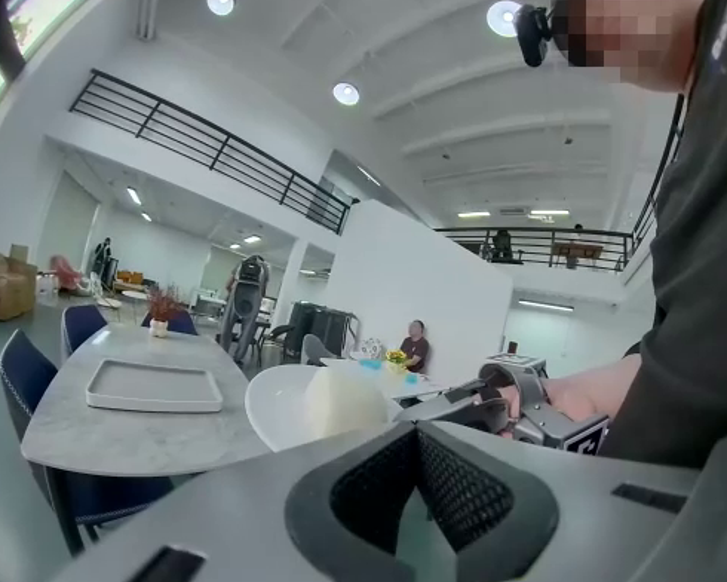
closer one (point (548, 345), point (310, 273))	Point (548, 345).
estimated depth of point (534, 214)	5.21 meters.
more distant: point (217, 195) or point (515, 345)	Point (217, 195).
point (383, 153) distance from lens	5.60 meters.
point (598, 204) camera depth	3.61 meters.
